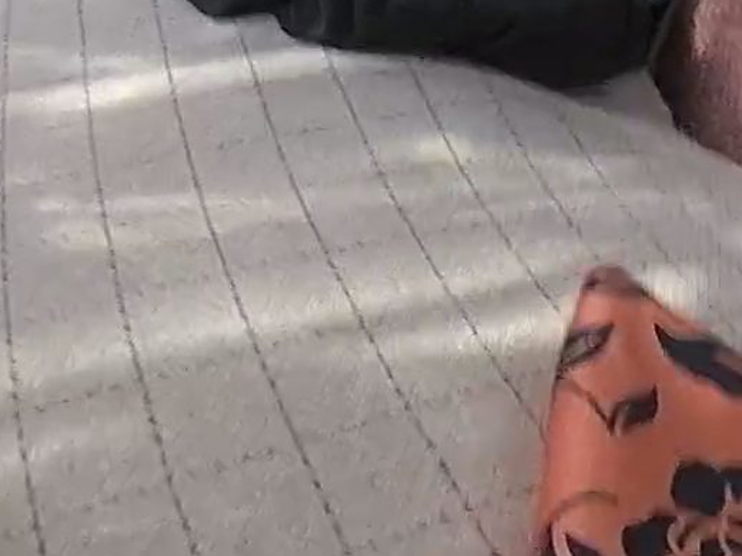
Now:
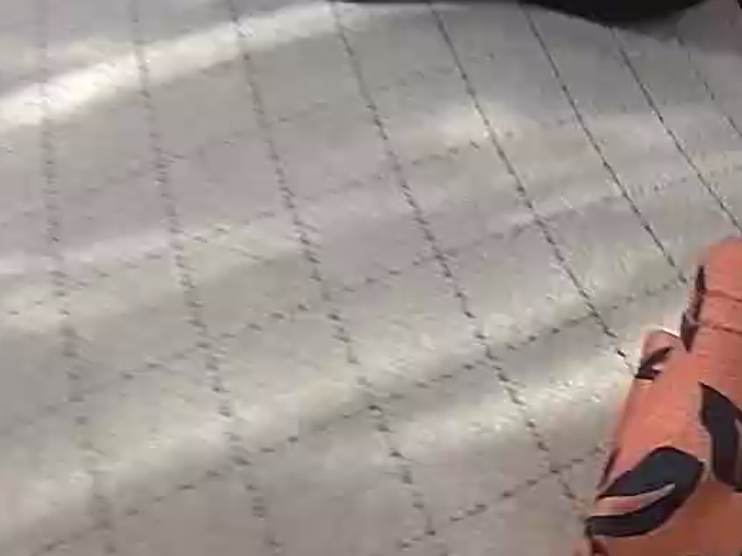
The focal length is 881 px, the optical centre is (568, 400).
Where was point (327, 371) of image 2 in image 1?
[327, 299]
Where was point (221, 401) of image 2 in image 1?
[241, 310]
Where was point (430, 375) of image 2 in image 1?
[408, 308]
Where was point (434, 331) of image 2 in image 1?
[410, 282]
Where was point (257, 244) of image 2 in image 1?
[269, 211]
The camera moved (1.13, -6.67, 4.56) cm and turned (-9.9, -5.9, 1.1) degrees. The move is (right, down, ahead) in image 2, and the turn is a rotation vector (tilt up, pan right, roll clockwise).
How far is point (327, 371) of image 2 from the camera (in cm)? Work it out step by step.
In image 1: (327, 299)
Lens distortion: too large to triangulate
Depth by eye ≈ 20.8 cm
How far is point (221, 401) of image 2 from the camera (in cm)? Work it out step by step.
In image 1: (241, 310)
Lens distortion: too large to triangulate
Depth by eye ≈ 19.6 cm
